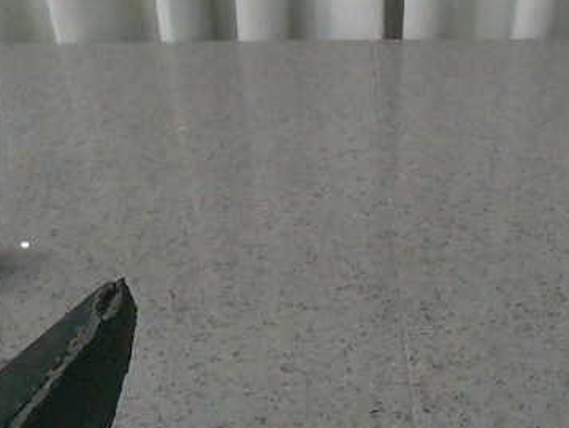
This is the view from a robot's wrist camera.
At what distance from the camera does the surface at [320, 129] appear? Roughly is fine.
About 49 cm from the camera.
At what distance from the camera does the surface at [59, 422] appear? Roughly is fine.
About 8 cm from the camera.
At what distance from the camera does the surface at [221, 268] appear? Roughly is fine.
About 36 cm from the camera.
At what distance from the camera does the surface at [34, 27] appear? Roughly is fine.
About 72 cm from the camera.
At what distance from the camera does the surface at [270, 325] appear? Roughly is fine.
About 32 cm from the camera.
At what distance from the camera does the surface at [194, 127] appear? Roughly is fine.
About 49 cm from the camera.
